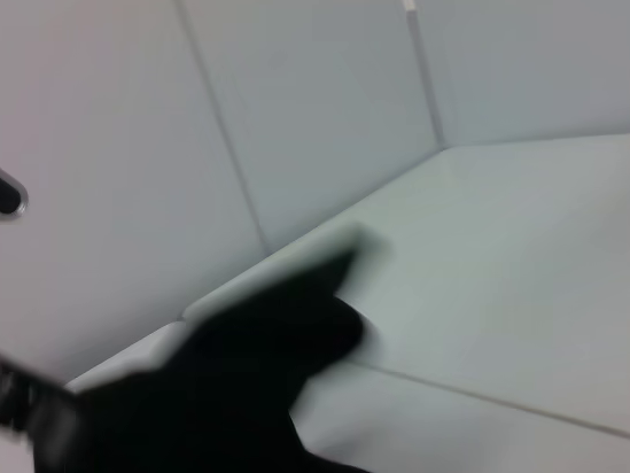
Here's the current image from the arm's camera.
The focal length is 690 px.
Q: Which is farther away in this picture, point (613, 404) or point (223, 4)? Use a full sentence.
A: Measured from the camera, the farther of point (613, 404) and point (223, 4) is point (223, 4).
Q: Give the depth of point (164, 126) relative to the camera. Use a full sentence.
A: In camera coordinates, point (164, 126) has a depth of 902 millimeters.
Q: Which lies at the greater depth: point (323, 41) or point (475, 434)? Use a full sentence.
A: Between point (323, 41) and point (475, 434), the one lying at greater depth is point (323, 41).
